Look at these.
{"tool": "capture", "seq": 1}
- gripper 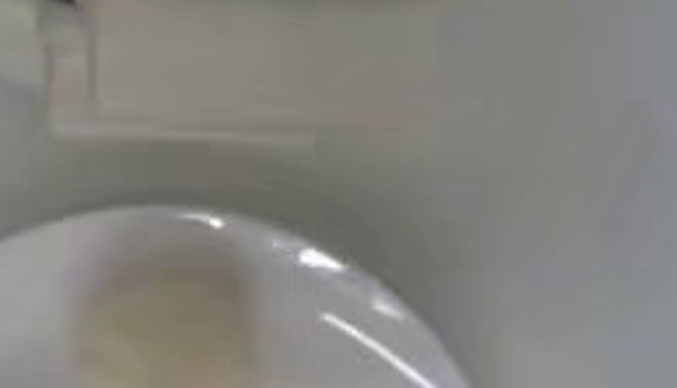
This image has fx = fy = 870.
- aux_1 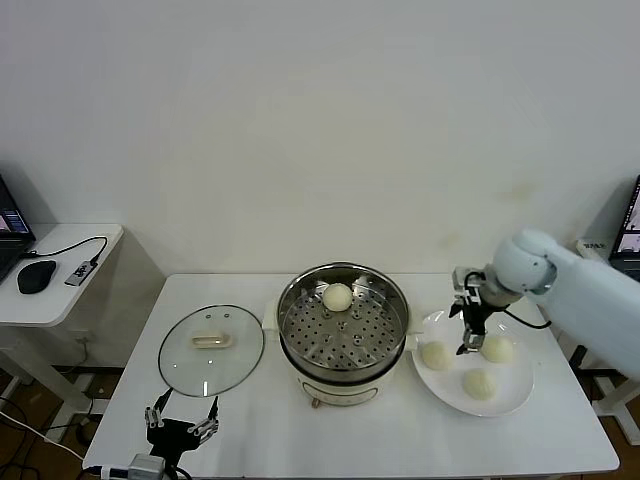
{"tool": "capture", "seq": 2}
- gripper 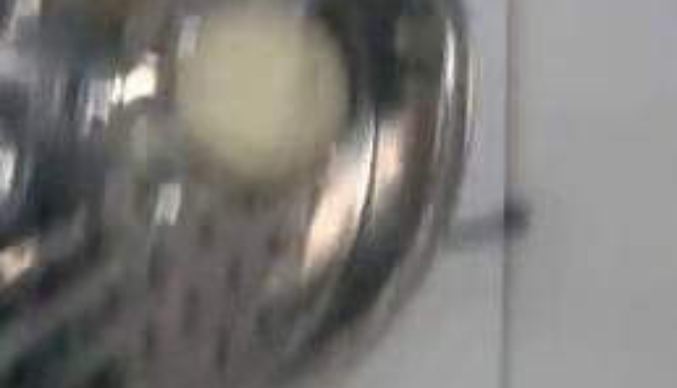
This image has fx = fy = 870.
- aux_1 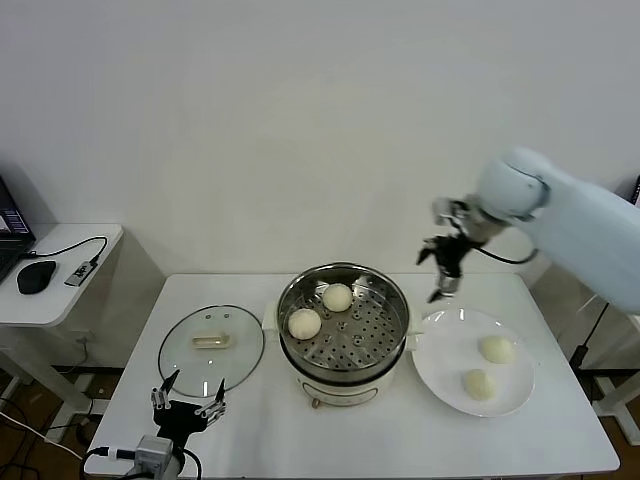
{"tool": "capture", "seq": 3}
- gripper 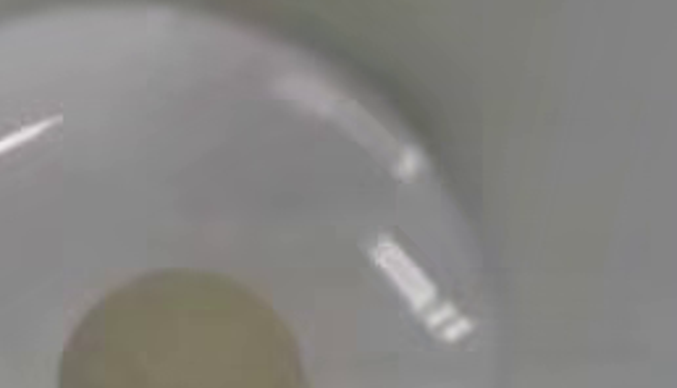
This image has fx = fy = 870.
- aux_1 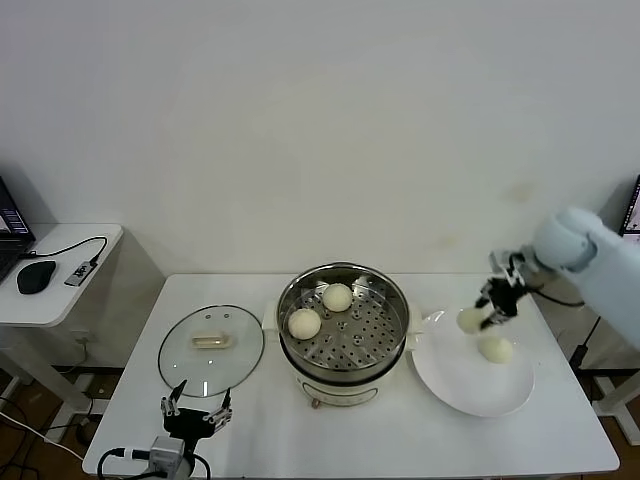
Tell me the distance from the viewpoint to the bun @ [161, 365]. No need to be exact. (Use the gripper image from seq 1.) Its depth is about 14 inches.
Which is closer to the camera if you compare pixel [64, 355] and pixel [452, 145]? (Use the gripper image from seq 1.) Should be pixel [64, 355].
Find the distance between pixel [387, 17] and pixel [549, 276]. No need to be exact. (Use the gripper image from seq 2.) My estimate is 11 inches.
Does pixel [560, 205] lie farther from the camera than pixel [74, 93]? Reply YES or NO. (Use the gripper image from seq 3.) YES.
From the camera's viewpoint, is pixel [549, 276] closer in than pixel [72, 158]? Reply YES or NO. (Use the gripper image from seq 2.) NO.
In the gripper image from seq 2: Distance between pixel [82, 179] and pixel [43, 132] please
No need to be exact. My estimate is 1 inch.
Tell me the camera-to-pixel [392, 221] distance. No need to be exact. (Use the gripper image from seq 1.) I'd estimate 16 inches.
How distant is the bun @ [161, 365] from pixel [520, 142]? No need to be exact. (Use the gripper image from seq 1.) About 8 inches.
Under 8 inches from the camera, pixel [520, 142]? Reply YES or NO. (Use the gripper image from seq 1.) NO.
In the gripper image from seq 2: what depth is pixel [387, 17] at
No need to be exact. Looks like 15 inches.
